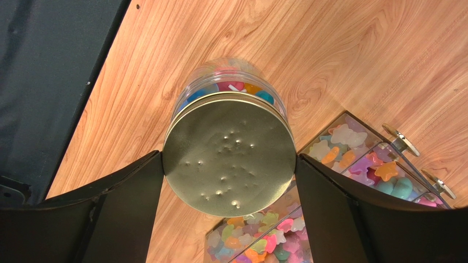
Operator: the gold lid, width
Use cm. Tell me briefly.
Robot: About 7.7 cm.
Operator: Depth comparison between the gold lid and the jar: which is farther? Tell me briefly.
Robot: The farther one is the jar.
Operator: Not the pixel distance, the real one: how far is the gold lid at [231, 132] from the jar at [211, 71], in cm? Tell me briefly.
Robot: Just about 5.8 cm.
